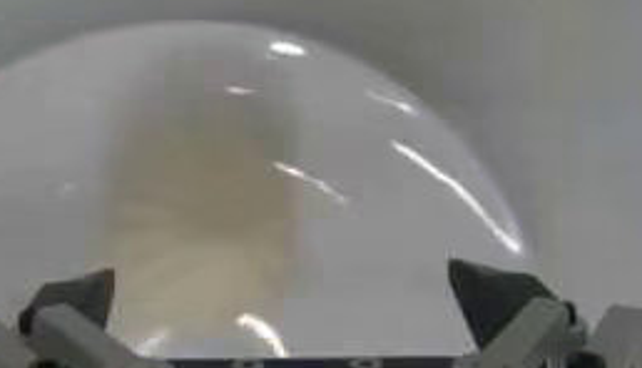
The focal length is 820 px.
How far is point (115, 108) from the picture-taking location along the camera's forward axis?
320mm

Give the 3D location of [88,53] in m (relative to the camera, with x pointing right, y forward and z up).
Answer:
(-0.091, 0.311, 0.051)

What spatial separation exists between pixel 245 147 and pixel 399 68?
84 mm

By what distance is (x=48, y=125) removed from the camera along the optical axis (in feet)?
1.022

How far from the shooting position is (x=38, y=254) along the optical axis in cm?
31.8

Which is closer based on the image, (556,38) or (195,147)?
(195,147)

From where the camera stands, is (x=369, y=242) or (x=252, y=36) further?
(x=369, y=242)

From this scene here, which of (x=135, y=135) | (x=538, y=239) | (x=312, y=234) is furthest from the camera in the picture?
(x=538, y=239)

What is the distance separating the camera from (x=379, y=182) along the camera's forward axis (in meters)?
0.360

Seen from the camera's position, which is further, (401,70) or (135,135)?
(401,70)

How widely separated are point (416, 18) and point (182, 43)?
11.5cm

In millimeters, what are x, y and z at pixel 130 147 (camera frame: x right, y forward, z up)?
(-77, 326, 15)

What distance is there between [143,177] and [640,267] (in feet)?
0.810

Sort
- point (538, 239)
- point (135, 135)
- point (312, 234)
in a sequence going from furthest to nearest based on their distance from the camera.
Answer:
point (538, 239) → point (312, 234) → point (135, 135)

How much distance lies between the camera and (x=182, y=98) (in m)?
0.328

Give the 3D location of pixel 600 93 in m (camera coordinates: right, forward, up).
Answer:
(0.135, 0.409, 0.045)

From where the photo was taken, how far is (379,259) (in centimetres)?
36.6

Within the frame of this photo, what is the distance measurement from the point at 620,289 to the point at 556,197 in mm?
56

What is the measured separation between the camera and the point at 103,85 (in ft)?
1.036

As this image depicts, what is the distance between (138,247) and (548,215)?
0.636 feet

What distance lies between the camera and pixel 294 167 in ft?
1.149

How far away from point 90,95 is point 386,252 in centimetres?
14.4

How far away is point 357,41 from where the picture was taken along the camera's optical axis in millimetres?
368
